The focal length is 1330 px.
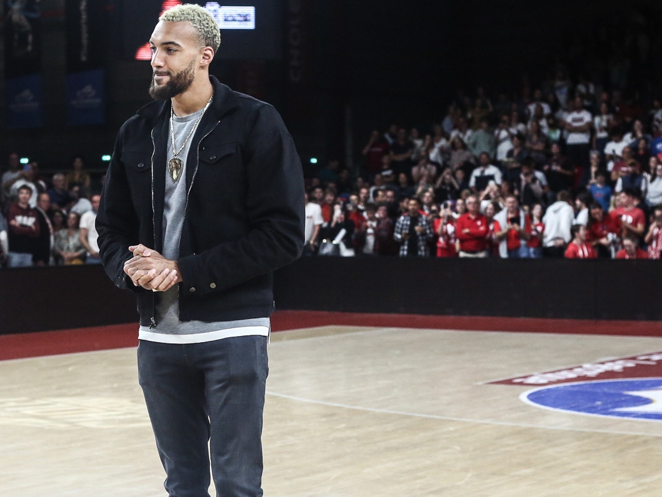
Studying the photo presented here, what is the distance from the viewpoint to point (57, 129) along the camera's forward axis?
26984 mm

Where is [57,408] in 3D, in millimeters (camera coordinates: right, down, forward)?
(-2258, 1325, 10843)

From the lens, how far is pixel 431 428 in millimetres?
9753

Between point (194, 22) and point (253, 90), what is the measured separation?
69.9 ft

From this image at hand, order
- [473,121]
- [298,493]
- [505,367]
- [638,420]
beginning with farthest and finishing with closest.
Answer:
[473,121]
[505,367]
[638,420]
[298,493]

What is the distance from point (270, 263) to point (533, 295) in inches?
668

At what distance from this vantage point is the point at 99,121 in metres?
25.7

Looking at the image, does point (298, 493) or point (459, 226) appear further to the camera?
point (459, 226)

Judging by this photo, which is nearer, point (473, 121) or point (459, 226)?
point (459, 226)

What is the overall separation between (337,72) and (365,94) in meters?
1.07

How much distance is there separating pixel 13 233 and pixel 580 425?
450 inches

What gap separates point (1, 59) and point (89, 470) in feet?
70.9

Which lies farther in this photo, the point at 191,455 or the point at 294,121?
the point at 294,121

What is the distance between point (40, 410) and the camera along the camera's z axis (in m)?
10.8

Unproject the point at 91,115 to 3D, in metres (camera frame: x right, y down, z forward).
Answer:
(-4.68, -2.60, 25.79)

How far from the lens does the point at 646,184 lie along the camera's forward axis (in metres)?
20.9

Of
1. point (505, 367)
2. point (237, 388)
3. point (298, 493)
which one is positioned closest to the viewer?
point (237, 388)

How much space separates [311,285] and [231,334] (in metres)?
19.0

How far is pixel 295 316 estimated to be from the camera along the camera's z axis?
2133 centimetres

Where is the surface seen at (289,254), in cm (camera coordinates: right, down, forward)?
(-12, 2, 388)

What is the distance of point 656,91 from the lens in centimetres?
2628

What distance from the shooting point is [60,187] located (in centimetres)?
2136

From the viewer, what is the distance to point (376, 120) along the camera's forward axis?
28.3 meters
